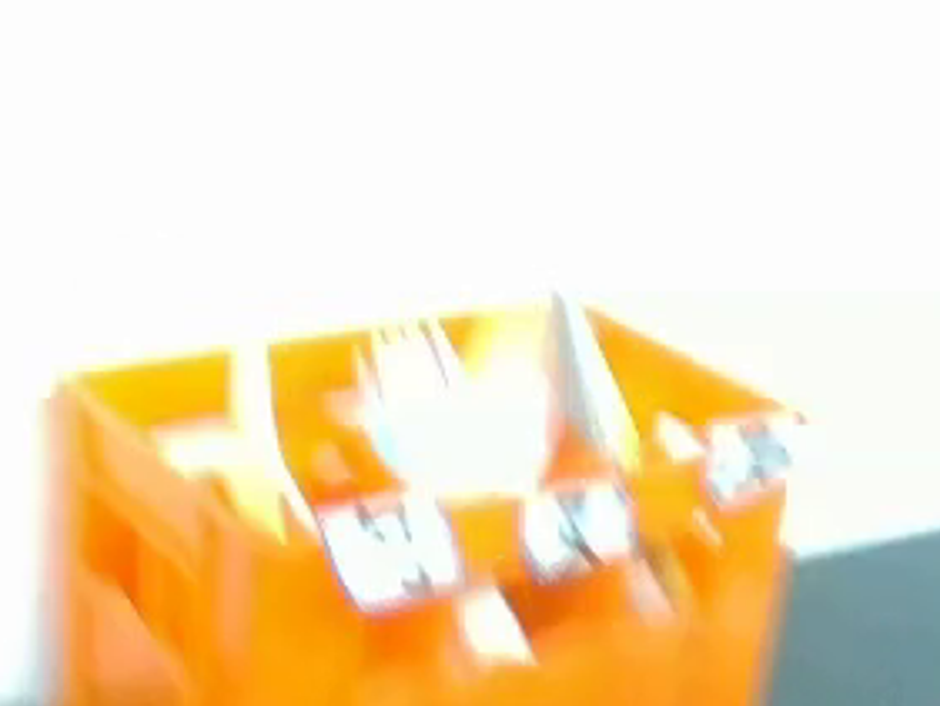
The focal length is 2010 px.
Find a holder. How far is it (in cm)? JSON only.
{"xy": [379, 704], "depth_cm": 57.5}
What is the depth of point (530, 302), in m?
0.696
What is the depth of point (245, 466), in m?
0.567
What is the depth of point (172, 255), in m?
0.636
